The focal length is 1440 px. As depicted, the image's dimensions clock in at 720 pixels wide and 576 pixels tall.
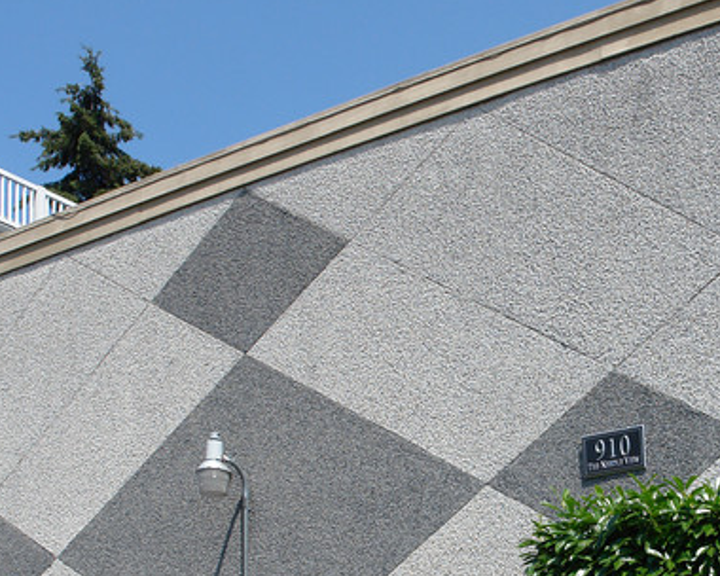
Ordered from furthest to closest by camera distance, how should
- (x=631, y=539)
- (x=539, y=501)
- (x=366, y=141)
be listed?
(x=366, y=141) > (x=539, y=501) > (x=631, y=539)

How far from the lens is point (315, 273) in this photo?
1161cm

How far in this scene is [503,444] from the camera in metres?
10.0

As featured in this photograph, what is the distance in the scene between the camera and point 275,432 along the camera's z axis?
11495 millimetres

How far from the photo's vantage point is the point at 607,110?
33.2 ft

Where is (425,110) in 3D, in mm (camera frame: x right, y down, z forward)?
(507, -1343, 11164)

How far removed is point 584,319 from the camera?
9.86 meters

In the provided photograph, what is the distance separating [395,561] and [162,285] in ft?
11.9

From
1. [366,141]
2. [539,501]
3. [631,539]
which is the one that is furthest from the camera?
[366,141]

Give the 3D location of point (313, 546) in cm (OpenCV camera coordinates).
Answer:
(-35, 197, 1098)

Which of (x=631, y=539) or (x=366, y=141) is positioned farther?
(x=366, y=141)

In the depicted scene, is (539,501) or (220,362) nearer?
(539,501)

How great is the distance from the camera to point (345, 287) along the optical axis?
448 inches

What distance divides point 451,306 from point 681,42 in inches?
98.2

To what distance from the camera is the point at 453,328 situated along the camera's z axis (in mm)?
10609

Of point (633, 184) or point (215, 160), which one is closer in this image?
point (633, 184)

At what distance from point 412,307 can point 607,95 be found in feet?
7.04

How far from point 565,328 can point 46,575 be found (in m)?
5.54

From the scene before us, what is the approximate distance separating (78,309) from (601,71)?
5574 millimetres

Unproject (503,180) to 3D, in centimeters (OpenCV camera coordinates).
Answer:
(105, -78, 1062)

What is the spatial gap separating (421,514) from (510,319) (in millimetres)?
1552

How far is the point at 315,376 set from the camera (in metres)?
11.4

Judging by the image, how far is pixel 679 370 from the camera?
926 cm
